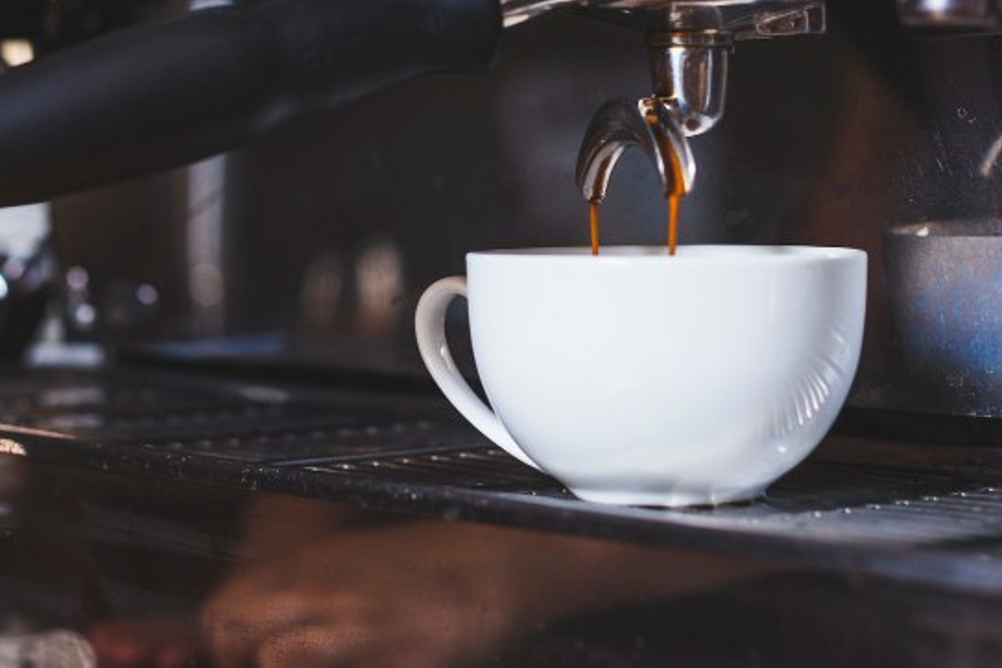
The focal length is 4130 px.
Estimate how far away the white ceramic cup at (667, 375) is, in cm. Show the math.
Edges: (416, 341), (864, 341)
True size ≈ 9.8 cm
Size in the image = 864 − 416 = 448 px
Depth = focal length × true size ÷ size in the image = 4130 × 9.8 ÷ 448 = 90.3 cm
